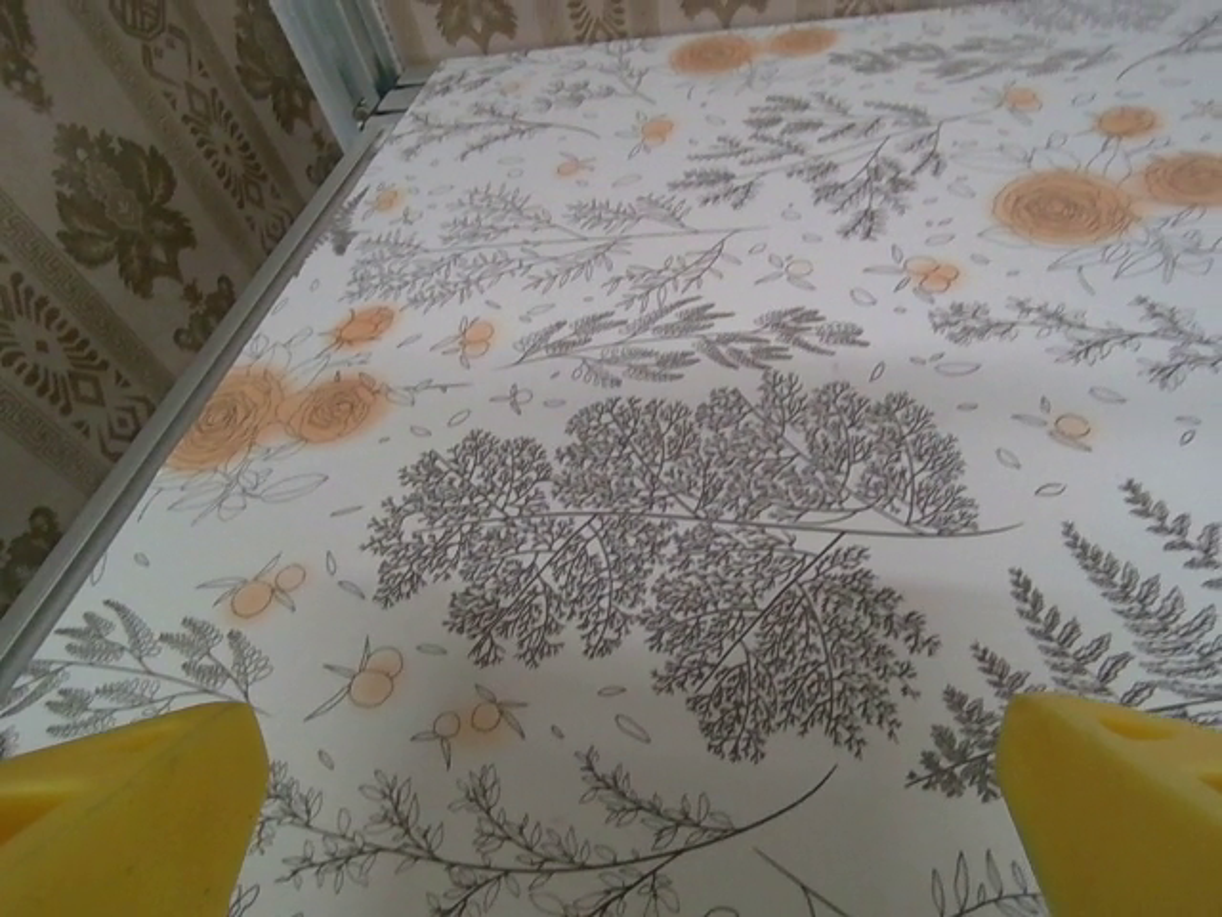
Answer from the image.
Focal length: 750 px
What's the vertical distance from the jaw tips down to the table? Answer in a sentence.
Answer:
I'd estimate 6 cm.
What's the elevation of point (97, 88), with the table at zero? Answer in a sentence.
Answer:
Its height is 6 cm.
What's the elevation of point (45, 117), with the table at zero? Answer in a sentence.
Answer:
It's 6 cm up.
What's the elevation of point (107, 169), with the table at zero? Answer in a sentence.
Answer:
Its height is 3 cm.
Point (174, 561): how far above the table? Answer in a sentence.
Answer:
Its height is 0 cm.
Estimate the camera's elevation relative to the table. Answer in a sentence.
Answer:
It's 16 cm up.
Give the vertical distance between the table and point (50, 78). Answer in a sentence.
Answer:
Its height is 7 cm.
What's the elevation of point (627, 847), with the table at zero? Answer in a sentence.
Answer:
It's 0 cm up.
